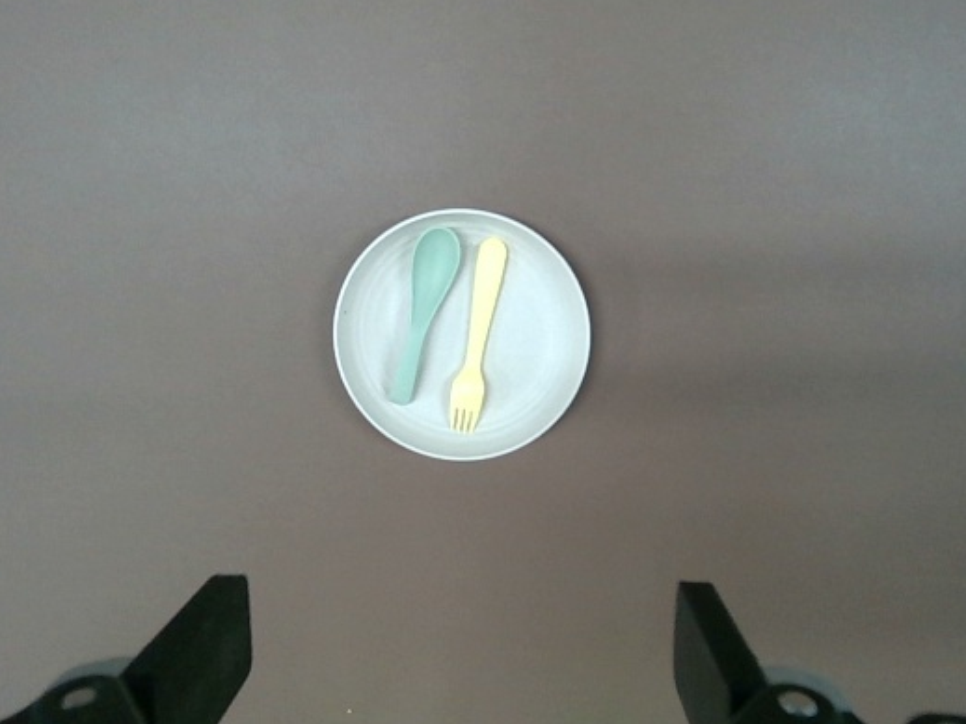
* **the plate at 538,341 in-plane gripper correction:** 1.3 inches right and 1.2 inches up
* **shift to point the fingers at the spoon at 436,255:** 1.8 inches left and 3.9 inches up
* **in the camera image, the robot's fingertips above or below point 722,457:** below
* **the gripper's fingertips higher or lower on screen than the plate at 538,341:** lower
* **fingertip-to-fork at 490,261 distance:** 16.4 inches
